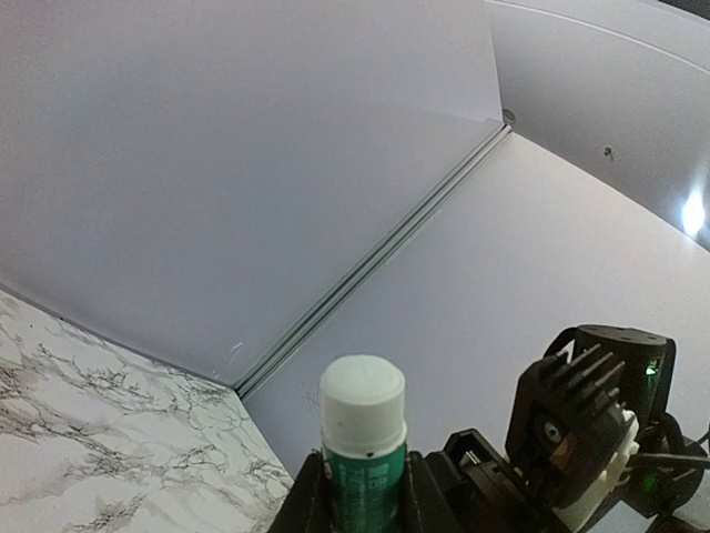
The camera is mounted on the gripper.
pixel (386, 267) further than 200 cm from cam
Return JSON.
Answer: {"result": false}
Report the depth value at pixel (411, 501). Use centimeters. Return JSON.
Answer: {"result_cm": 7.0}
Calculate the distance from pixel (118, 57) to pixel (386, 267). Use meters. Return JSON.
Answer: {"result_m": 0.677}
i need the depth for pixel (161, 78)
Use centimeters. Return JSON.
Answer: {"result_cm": 37.7}
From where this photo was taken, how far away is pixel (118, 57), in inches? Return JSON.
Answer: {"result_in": 12.8}
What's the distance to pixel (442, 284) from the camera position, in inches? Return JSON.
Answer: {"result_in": 31.1}
